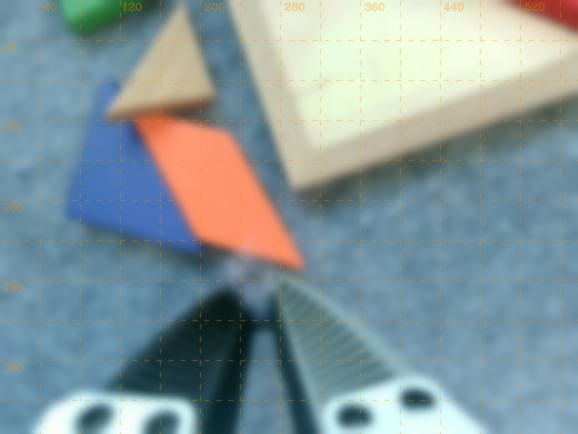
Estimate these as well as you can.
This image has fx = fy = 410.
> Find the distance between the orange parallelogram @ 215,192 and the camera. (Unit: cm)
About 12.7cm from the camera.
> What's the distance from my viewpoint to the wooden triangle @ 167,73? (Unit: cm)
Roughly 12.6cm.
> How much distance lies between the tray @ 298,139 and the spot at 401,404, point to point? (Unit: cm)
approx 8.2cm
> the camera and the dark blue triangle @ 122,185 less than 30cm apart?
yep
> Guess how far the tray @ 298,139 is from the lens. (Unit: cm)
12.8cm or so.
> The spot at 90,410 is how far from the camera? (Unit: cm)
Close to 7.1cm.
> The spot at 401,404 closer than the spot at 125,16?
yep
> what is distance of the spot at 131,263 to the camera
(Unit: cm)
I'd estimate 13.8cm.
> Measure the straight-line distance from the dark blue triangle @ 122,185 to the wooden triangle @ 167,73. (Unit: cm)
3.7cm or so.
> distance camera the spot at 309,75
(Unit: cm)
13.3cm from the camera.
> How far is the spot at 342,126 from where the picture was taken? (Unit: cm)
Its depth is about 13.1cm.
